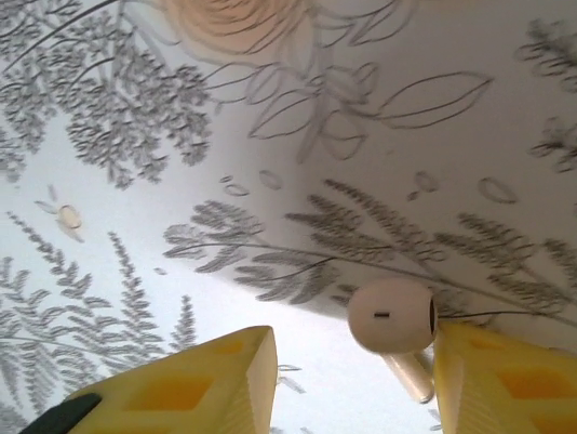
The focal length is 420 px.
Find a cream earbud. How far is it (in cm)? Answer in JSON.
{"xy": [392, 313], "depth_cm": 8.7}
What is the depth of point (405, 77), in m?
0.077
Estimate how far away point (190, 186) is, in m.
0.103
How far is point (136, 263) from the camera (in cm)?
12.0
